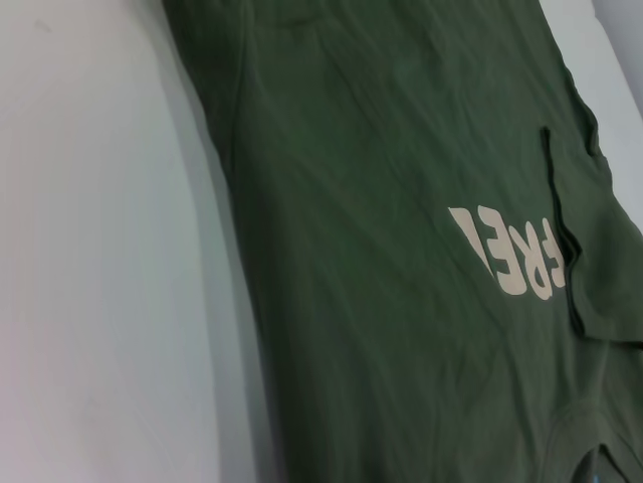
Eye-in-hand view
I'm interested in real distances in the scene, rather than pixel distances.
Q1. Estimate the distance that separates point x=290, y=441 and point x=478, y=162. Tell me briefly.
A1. It comes to 0.240 metres.

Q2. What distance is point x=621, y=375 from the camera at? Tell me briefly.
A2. It's 0.419 metres away.

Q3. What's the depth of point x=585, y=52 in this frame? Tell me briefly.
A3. Roughly 0.698 metres.

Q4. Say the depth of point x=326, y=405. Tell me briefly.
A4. Around 0.198 metres.

